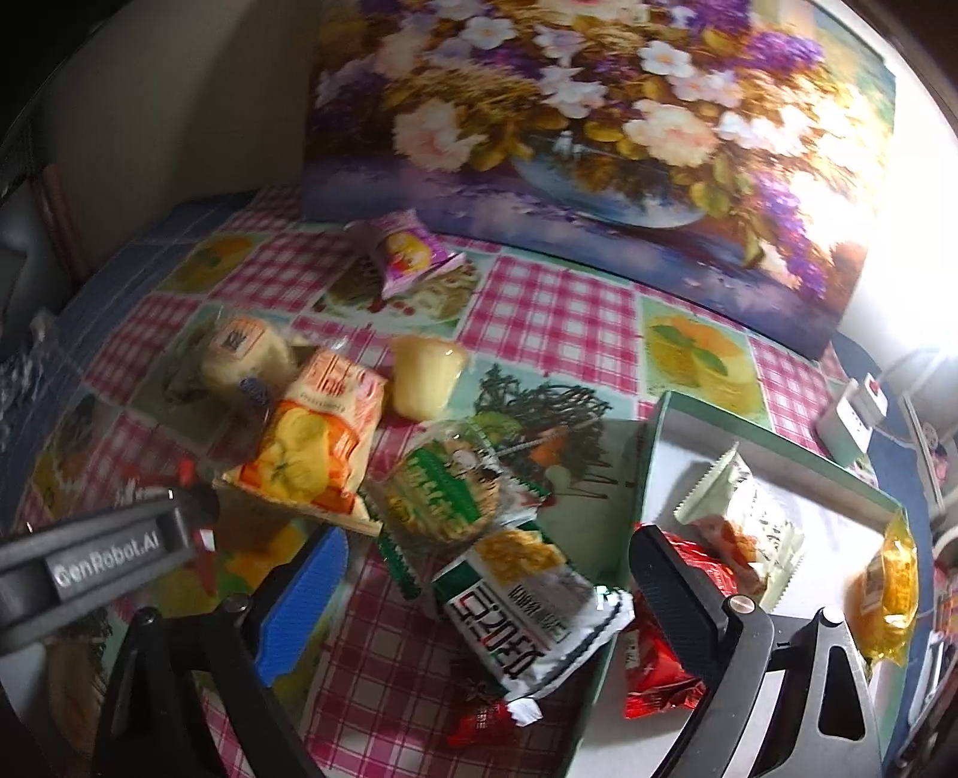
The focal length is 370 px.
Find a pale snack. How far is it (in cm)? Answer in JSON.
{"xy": [427, 368], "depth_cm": 18.2}
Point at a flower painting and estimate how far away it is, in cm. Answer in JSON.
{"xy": [696, 149], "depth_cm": 20.3}
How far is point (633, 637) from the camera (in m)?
0.12
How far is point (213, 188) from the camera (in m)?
0.41
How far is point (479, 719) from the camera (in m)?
0.11
